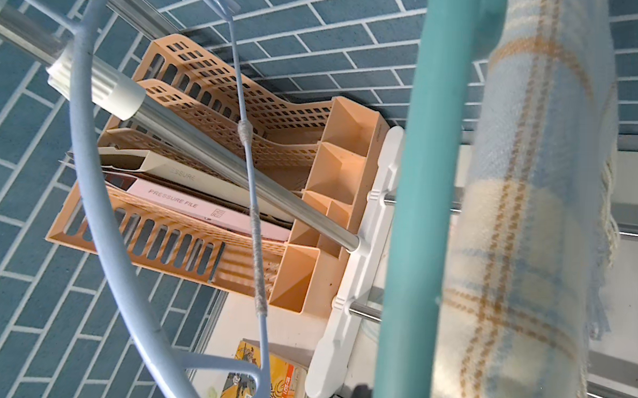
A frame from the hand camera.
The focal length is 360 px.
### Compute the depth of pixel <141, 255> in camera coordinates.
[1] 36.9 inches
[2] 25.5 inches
2

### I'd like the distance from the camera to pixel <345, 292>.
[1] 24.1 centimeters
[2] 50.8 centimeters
2

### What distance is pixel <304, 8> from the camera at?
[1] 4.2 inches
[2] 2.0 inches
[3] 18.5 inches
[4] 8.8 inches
3

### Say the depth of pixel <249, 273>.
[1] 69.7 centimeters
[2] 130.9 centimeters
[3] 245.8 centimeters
1

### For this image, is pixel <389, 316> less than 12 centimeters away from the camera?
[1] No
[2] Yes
2

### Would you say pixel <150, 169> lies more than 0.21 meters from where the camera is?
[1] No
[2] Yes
2

